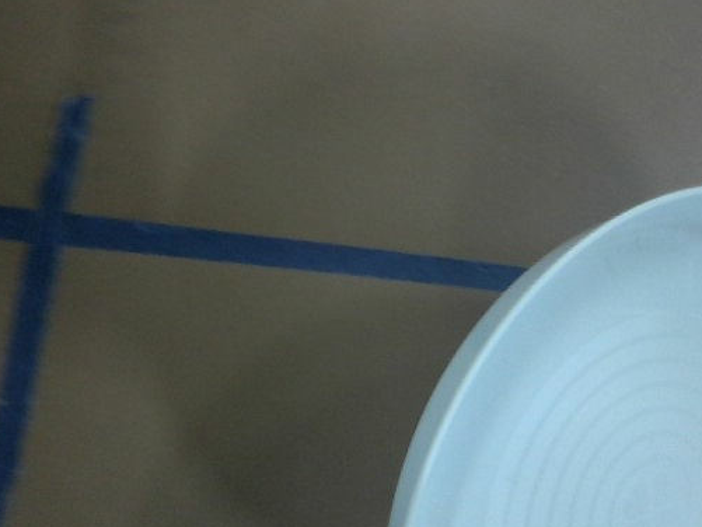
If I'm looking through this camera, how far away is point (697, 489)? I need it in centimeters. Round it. 21 centimetres
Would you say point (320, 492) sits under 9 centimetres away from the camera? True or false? false
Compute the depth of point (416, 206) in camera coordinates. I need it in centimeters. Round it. 22 centimetres
